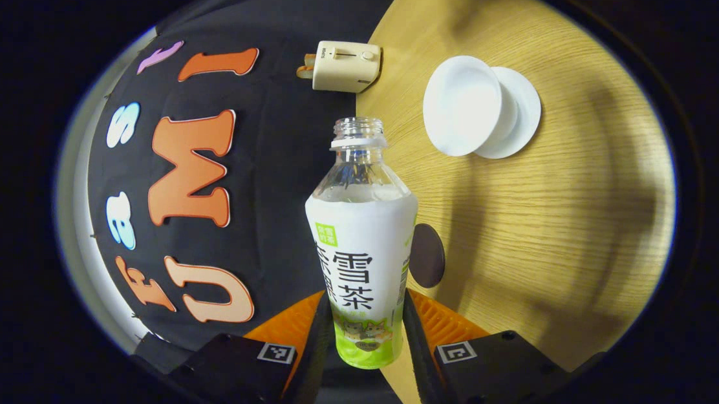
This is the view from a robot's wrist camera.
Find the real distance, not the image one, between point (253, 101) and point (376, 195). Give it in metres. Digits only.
0.572

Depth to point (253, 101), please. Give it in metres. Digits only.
0.455

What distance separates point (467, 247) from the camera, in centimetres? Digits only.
18.1

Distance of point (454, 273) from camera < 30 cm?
yes

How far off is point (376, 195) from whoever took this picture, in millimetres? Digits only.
86

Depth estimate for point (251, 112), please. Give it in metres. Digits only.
0.464

